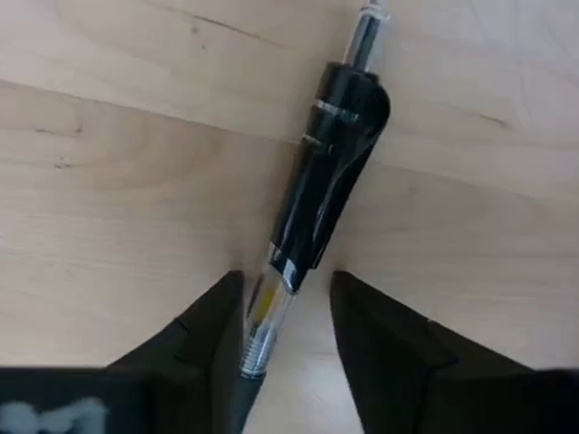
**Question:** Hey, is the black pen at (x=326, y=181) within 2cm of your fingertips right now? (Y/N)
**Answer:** N

